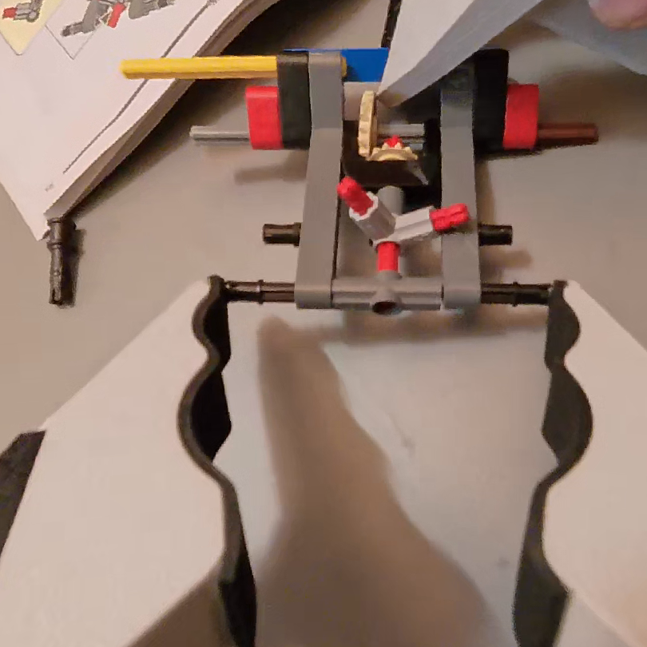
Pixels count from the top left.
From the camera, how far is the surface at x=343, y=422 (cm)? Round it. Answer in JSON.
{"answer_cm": 15}
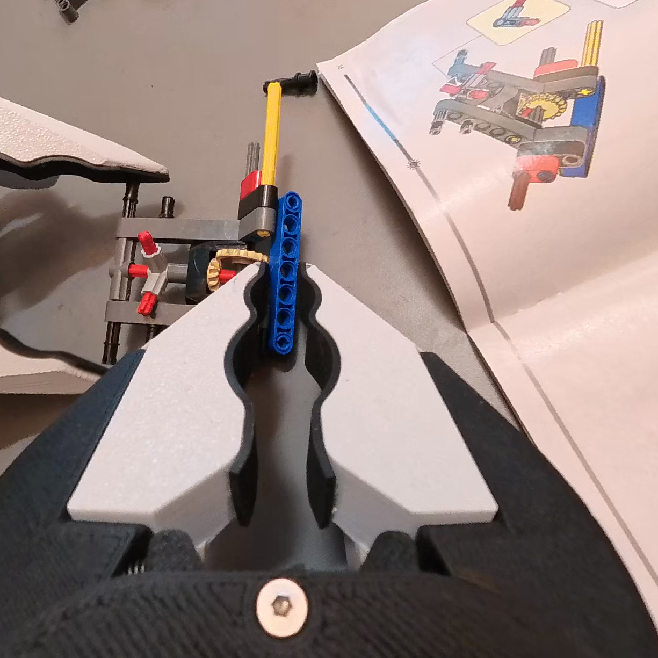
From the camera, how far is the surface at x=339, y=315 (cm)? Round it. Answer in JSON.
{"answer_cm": 11}
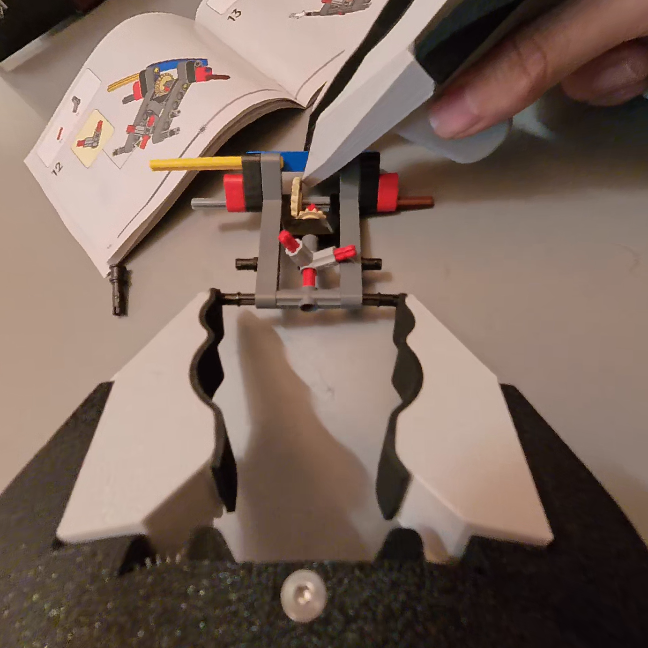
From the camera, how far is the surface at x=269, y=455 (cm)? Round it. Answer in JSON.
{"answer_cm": 14}
